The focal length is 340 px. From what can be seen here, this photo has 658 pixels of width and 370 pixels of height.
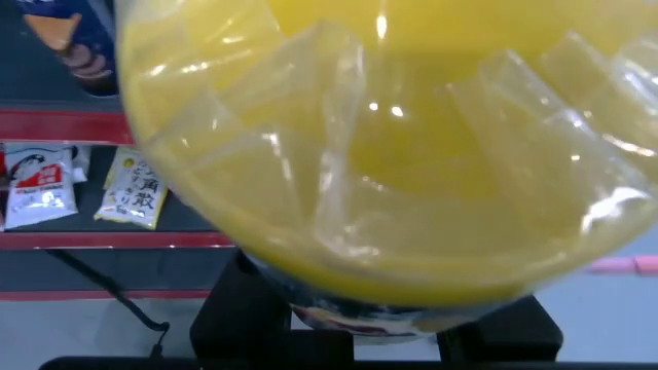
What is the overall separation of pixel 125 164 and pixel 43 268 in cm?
61.3

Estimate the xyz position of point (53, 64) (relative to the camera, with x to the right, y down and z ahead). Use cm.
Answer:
(-31.5, -14.1, 39.1)

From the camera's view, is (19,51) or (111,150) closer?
(19,51)

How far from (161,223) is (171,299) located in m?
0.521

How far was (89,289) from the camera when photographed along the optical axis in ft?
3.454

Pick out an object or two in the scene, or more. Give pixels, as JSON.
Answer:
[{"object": "chips can", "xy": [380, 134]}]

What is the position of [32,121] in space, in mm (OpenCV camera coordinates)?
(-319, -70, 367)

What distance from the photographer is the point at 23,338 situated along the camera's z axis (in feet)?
3.467

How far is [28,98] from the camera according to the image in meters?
0.365

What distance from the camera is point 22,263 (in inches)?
41.81

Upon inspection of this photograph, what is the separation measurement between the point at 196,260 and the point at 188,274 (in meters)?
0.049

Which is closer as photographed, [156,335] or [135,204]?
[135,204]

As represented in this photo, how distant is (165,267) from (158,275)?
3.0 centimetres

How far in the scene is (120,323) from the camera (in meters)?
1.085

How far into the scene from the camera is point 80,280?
1058 mm

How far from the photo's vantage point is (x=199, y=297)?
42.94 inches

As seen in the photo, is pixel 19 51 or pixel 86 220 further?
pixel 86 220

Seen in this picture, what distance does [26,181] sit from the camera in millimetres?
717
